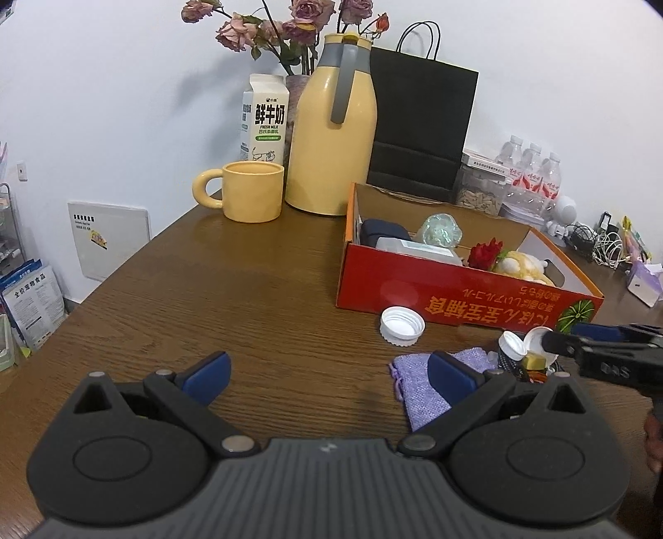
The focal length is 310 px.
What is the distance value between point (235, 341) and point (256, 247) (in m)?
0.17

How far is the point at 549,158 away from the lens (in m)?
0.60

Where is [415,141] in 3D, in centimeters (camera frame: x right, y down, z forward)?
(17.3, -27.3, 56.4)

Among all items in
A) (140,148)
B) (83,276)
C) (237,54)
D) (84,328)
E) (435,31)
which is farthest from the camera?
(83,276)

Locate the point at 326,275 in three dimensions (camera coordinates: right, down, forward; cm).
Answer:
(-0.3, -0.2, 35.4)

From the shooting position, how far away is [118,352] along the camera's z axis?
207mm

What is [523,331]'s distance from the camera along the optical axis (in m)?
0.30

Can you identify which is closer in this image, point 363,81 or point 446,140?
point 363,81

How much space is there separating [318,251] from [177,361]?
234 millimetres

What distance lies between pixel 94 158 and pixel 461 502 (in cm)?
114.9

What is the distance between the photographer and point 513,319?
28.9 cm

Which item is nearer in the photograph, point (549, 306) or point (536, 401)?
point (536, 401)

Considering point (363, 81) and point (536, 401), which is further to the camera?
point (363, 81)

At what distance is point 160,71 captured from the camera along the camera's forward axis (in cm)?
60.9

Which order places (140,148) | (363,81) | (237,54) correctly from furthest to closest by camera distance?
1. (140,148)
2. (237,54)
3. (363,81)

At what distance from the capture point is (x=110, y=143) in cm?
71.9

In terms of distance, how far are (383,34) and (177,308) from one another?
2.269 feet

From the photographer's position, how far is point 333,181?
480 mm

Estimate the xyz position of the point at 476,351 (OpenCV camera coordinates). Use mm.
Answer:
(132, 67, 252)

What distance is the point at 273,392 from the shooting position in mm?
209

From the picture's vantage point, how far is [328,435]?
185 mm

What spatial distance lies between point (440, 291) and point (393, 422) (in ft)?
0.44

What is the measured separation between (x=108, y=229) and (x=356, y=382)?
1.04m
